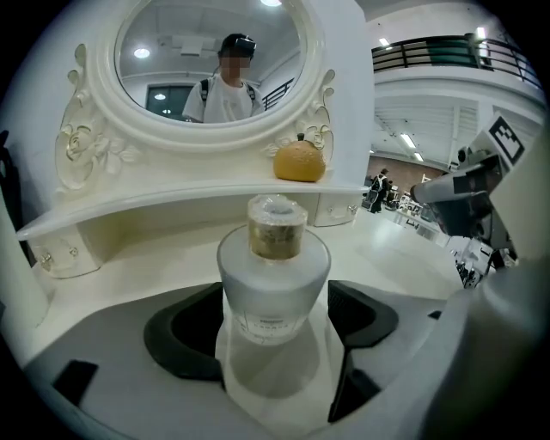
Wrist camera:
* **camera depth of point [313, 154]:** 20.3 cm
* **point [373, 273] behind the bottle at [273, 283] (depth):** 8.4 cm
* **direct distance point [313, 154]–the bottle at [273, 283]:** 20.9 cm
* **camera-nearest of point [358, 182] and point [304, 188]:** point [304, 188]
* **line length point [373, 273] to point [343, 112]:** 49.2 cm
